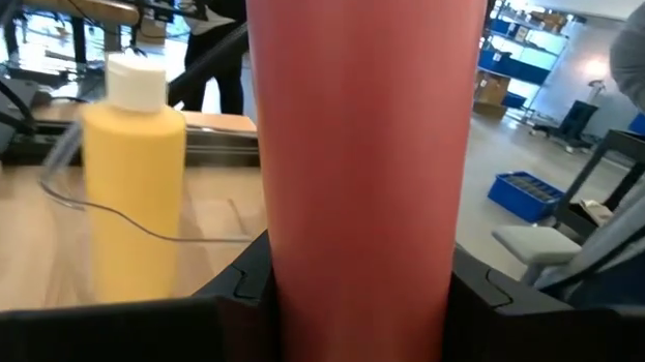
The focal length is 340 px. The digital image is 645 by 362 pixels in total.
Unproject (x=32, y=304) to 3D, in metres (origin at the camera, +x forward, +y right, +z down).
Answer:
(0.217, -0.188, 0.080)

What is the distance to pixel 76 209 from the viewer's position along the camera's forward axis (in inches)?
11.84

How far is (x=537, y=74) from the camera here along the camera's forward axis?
193.99 inches

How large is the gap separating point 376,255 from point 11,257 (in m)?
0.301

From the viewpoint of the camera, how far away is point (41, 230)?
27.1cm

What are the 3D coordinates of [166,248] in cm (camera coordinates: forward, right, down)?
(20.2, -9.4, 4.1)

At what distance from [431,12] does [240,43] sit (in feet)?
1.151

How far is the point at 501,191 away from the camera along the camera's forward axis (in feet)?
8.808

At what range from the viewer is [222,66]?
0.364m

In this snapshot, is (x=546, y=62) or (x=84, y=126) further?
(x=546, y=62)

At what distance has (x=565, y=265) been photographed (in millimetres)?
639

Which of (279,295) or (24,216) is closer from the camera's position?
(279,295)

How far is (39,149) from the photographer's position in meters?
0.336

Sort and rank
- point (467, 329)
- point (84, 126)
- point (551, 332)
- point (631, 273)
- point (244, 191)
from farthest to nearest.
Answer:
point (631, 273)
point (244, 191)
point (84, 126)
point (467, 329)
point (551, 332)

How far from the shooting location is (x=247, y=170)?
1.451 ft

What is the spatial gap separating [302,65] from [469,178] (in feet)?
10.513

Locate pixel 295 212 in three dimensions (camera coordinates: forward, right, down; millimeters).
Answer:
(61, -5, 6)

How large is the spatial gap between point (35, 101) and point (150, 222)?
1.283ft

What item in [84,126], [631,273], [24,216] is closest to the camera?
[84,126]

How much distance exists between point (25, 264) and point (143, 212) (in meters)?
0.140

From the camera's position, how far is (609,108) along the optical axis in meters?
4.479

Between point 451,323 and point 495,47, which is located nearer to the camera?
point 451,323
